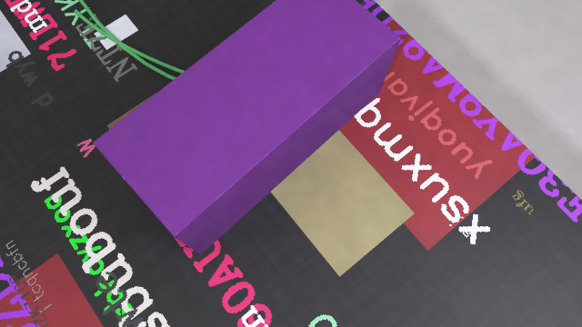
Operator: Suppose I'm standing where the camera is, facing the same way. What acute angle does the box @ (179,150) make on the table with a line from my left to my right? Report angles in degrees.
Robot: 44°
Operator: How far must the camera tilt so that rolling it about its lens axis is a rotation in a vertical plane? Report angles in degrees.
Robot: 71°
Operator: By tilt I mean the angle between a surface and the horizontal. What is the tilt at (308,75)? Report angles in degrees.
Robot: 0°
